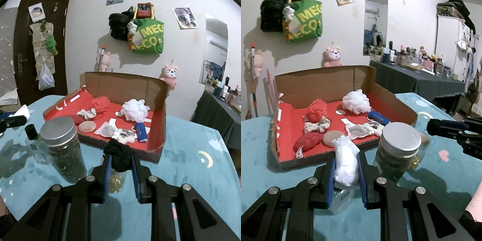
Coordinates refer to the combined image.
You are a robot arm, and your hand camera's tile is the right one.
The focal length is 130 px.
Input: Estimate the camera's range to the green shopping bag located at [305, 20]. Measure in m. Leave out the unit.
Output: 0.70
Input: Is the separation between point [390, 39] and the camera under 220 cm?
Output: Yes.
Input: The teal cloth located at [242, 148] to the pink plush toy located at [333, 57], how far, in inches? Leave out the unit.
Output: 41
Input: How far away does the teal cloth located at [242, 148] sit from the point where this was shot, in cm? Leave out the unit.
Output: 24
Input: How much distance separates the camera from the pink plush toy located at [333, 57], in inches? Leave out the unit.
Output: 41
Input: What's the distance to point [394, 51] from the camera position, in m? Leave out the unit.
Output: 1.24
